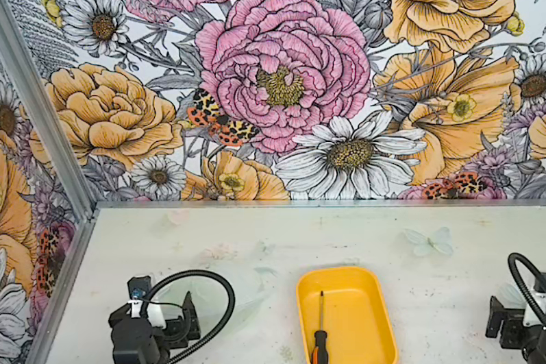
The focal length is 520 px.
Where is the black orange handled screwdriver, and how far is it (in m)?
(320, 362), 0.948 m
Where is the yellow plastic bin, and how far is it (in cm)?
(349, 304), 105.6 cm
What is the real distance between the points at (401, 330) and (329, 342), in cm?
14.5
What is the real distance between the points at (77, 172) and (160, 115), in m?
0.260
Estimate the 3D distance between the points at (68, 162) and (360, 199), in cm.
67.2
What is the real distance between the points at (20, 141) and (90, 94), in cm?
16.4
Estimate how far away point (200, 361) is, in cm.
97.7
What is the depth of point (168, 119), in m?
1.101
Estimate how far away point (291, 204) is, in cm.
128.7
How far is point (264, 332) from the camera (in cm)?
101.9
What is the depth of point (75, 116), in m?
1.091
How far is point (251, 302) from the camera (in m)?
1.074
